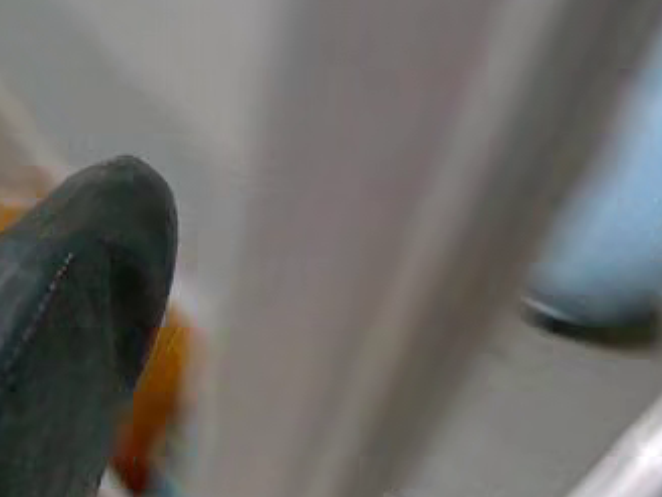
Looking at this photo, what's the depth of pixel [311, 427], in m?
~0.37 m.
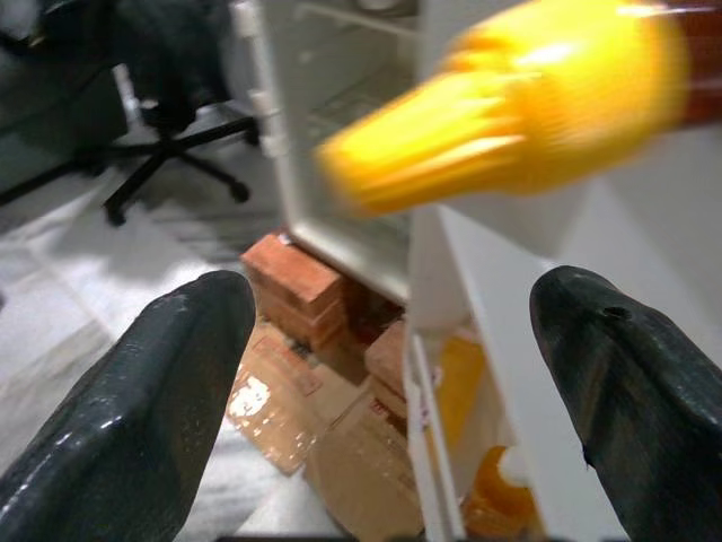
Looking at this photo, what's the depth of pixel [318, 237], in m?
~0.90 m.
